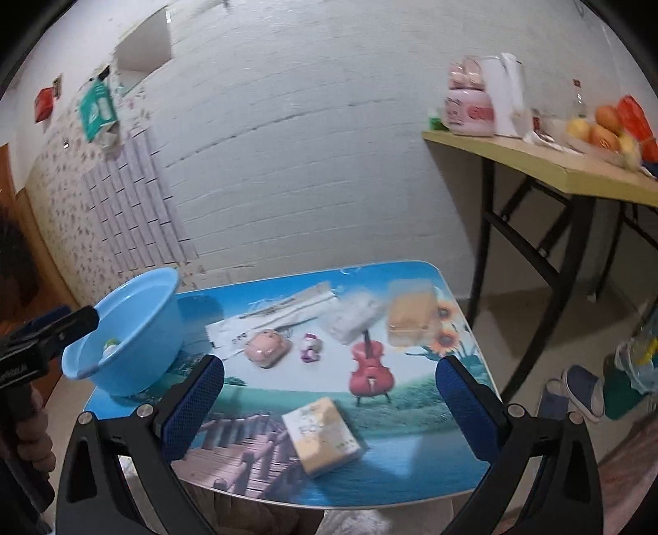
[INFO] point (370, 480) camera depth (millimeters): 154
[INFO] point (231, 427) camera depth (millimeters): 214
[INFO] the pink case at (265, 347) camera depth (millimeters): 277
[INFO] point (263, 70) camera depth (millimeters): 538
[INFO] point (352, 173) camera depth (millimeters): 730
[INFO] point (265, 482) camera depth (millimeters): 162
